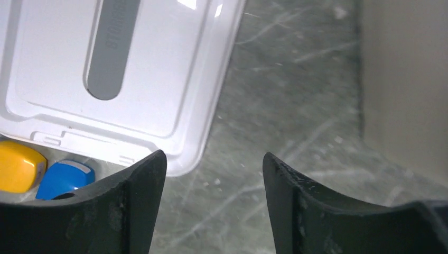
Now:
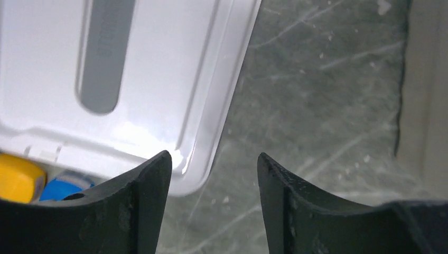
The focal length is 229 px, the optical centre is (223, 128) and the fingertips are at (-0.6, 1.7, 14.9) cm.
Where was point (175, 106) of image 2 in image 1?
[171, 93]
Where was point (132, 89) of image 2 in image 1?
[134, 79]
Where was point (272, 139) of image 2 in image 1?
[257, 124]
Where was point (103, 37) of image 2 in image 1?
[111, 32]
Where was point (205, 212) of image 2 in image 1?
[198, 195]
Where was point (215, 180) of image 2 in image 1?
[207, 162]
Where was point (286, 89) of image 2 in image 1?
[266, 79]
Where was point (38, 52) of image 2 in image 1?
[52, 42]
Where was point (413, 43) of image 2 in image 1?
[366, 42]
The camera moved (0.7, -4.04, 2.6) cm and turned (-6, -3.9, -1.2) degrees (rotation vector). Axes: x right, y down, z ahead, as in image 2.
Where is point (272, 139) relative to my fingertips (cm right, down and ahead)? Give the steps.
Match in image 1: (257, 124)
Lens distortion: small
Corrected for the turn = (257, 124) rotated by (6, 3.9, 1.2) degrees = (274, 101)
Disparity in y = 101 − 139 = -38 px
Pixels from centre = 101 − 128 = -27 px
Depth = (focal length × move down − pixels from centre × move ahead) ÷ disparity = (229 × (-4.04) − (-27) × 2.6) ÷ (-38) = (-925.16 − (-70.2)) ÷ (-38) = -854.96 ÷ (-38) = 22.5 cm
Right of the camera = (x − centre x) × depth ÷ focal length = (272 − 223) × 22.5 ÷ 229 = 4.8 cm
Down from the camera = (y − centre y) × depth ÷ focal length = (139 − 128) × 22.5 ÷ 229 = 1.1 cm
From the fingertips = (right, down, depth) − fingertips = (4.8, 1.1, 22.5) − (-0.6, 1.7, 14.9) = (5.4, -0.6, 7.6) cm
Would the fingertips close on that exact spot? no
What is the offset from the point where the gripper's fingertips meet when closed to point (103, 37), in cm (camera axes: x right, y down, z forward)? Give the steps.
Match in image 1: (111, 32)
Lens distortion: small
Corrected for the turn = (111, 32) rotated by (6, 3.9, 1.2) degrees = (127, 4)
Disparity in y = 4 − 37 = -33 px
Pixels from centre = 4 − 128 = -124 px
Depth = (focal length × move down − pixels from centre × move ahead) ÷ disparity = (229 × (-4.04) − (-124) × 2.6) ÷ (-33) = (-925.16 − (-322.4)) ÷ (-33) = -602.76 ÷ (-33) = 18.3 cm
Right of the camera = (x − centre x) × depth ÷ focal length = (103 − 223) × 18.3 ÷ 229 = -9.6 cm
Down from the camera = (y − centre y) × depth ÷ focal length = (37 − 128) × 18.3 ÷ 229 = -7.3 cm
From the fingertips = (right, down, depth) − fingertips = (-9.6, -7.3, 18.3) − (-0.6, 1.7, 14.9) = (-9.0, -9.0, 3.4) cm
Would the fingertips close on that exact spot? no
